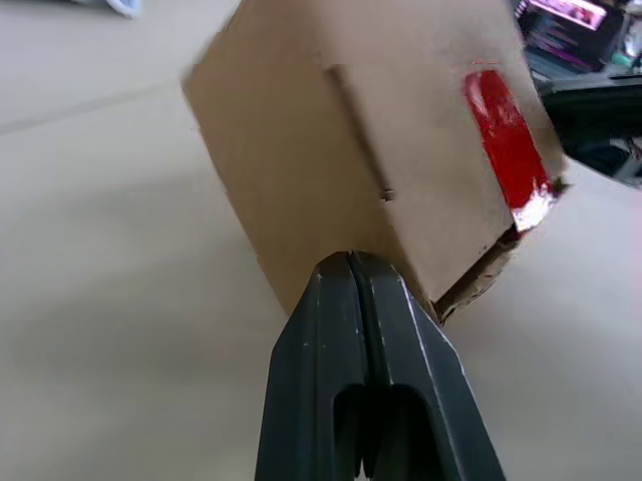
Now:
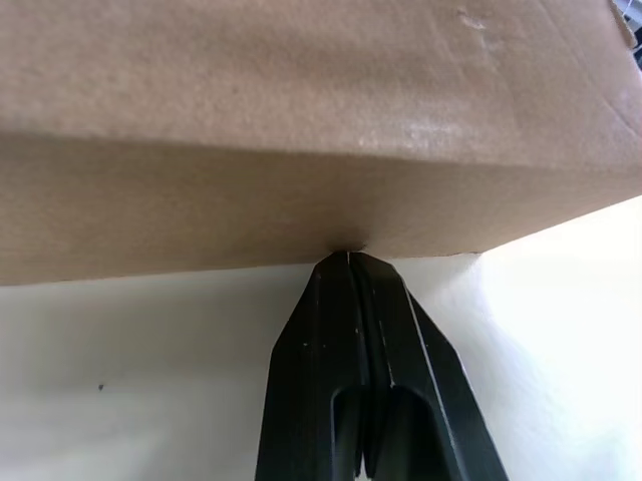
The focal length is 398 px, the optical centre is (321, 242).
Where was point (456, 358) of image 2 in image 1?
on the gripper
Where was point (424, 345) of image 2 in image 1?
on the gripper
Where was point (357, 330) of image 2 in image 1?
on the gripper
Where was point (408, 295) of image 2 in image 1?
on the gripper
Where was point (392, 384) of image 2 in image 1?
on the gripper
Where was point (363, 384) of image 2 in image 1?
on the gripper
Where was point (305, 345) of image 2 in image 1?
on the gripper
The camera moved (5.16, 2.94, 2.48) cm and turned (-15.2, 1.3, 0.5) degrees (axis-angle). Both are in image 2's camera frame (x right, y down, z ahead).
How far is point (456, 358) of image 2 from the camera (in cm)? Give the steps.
Same point in image 1: it moves with the camera, so can't triangulate
Estimated depth ≈ 6.3 cm
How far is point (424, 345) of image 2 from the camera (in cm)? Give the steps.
Same point in image 1: it moves with the camera, so can't triangulate
Estimated depth ≈ 6.4 cm
